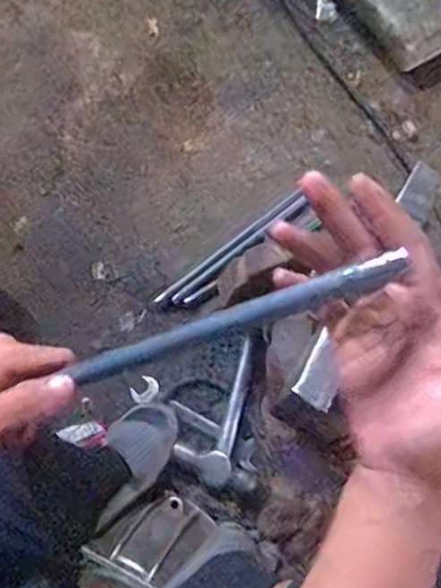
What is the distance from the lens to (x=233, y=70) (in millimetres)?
1118

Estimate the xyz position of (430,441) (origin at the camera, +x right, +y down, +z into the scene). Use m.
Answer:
(0.104, 0.073, 0.282)

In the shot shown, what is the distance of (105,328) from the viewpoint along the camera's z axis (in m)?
0.969

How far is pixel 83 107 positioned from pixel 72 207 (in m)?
0.201

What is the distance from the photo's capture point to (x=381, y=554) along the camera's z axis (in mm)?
308

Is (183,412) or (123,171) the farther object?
(123,171)

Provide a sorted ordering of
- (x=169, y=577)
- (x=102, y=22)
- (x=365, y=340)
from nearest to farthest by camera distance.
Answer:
(x=365, y=340), (x=169, y=577), (x=102, y=22)

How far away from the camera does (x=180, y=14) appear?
1.161 metres

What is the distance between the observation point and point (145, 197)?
104.2 cm

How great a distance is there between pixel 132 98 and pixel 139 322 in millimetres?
434

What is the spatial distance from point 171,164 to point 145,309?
0.276 metres

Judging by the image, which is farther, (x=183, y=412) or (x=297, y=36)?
(x=297, y=36)

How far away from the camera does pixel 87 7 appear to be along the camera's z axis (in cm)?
117.4

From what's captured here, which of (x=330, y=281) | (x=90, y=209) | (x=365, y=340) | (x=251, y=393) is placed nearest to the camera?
(x=330, y=281)

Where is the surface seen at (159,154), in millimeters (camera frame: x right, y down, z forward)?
(-111, -252, 1068)

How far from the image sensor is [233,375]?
95.0cm

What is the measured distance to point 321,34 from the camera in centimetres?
112.1

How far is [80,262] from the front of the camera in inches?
39.54

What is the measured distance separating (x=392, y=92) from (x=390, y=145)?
0.343 ft

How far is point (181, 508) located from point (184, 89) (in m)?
0.747

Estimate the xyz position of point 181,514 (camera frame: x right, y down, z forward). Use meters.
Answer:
(-0.056, 0.319, 0.828)

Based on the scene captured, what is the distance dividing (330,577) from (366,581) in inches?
0.96
